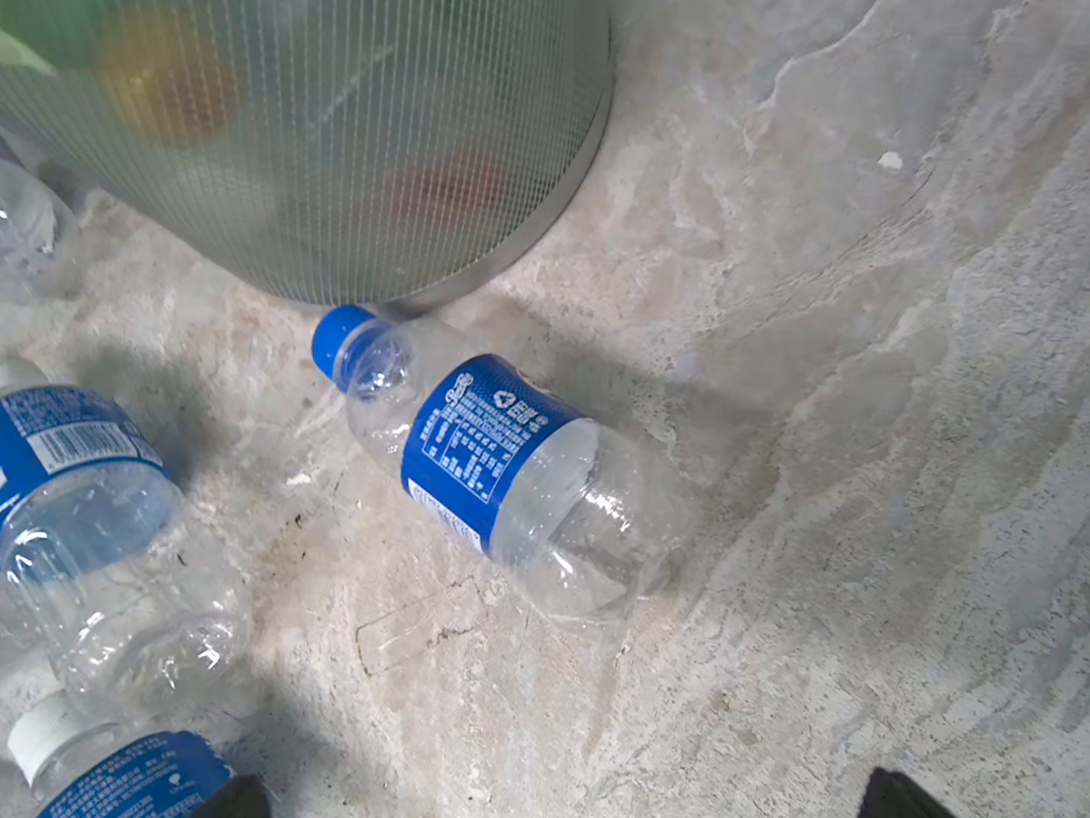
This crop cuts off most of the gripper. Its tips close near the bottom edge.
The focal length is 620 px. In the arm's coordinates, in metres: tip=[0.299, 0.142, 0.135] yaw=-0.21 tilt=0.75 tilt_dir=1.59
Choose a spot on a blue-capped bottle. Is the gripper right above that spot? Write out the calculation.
Blue-capped bottle: pixel (533, 479)
Going straight down, the gripper lands at: (628, 707)
Gap right in the picture ≈ -0.020 m
Gap up in the picture ≈ 0.065 m
Picture right, in the arm's axes = (cos(yaw), sin(yaw)) = (cos(-0.21), sin(-0.21)) = (0.978, -0.208)
Picture up, in the arm's axes = (-sin(yaw), cos(yaw)) = (0.208, 0.978)
Move = gap right × picture right + gap up × picture up = -0.020 × (0.978, -0.208) + 0.065 × (0.208, 0.978) = (-0.006, 0.068) m
Goal = tip + move = (0.299, 0.142) + (-0.006, 0.068) = (0.293, 0.210) m
Length of the move = √((-0.006)² + 0.068²) = 0.068 m
Lined up (within 0.02 m)? 0.068 ≥ 0.02, so no
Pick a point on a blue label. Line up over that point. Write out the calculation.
Blue label: pixel (127, 802)
Going straight down, the gripper lands at: (628, 707)
Gap right in the picture ≈ -0.151 m
Gap up in the picture ≈ -0.023 m
Picture right, in the arm's axes = (cos(yaw), sin(yaw)) = (cos(-0.21), sin(-0.21)) = (0.978, -0.208)
Picture up, in the arm's axes = (-sin(yaw), cos(yaw)) = (0.208, 0.978)
Move = gap right × picture right + gap up × picture up = -0.151 × (0.978, -0.208) + (-0.023) × (0.208, 0.978) = (-0.152, 0.009) m
Goal = tip + move = (0.299, 0.142) + (-0.152, 0.009) = (0.147, 0.151) m
Length of the move = √((-0.152)² + 0.009²) = 0.152 m
Lined up already (within 0.02 m)? 0.152 ≥ 0.02, so no
